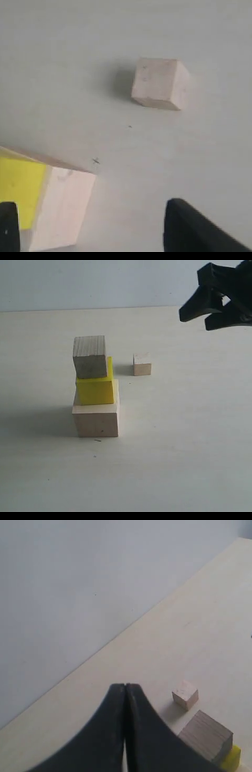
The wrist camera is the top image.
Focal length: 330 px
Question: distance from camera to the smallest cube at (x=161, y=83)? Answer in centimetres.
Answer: around 30.0 cm

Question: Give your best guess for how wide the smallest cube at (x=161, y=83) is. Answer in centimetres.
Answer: around 5.7 cm

